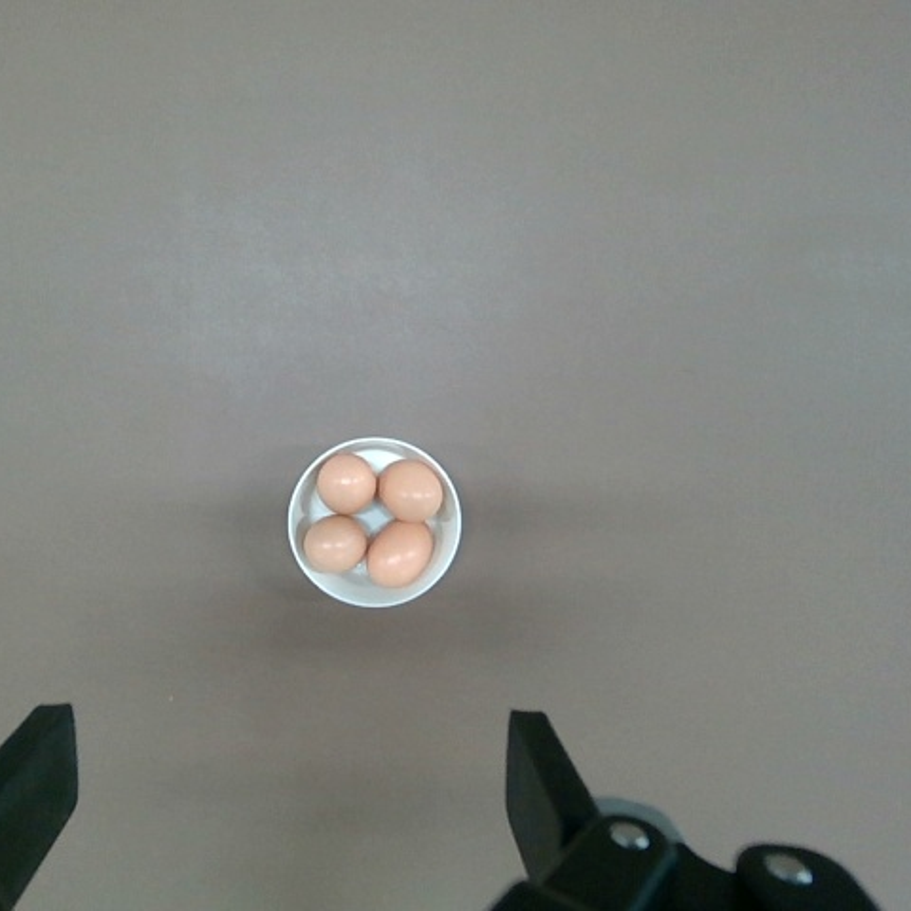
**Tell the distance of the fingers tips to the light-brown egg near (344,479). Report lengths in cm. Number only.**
33.6

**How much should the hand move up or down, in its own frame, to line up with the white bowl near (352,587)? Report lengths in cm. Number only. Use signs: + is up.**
-7.2

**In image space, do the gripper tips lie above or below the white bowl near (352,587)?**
below

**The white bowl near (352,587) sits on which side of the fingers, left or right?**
right

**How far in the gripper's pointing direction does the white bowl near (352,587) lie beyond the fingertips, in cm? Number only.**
34.9

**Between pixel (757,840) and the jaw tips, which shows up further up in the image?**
the jaw tips

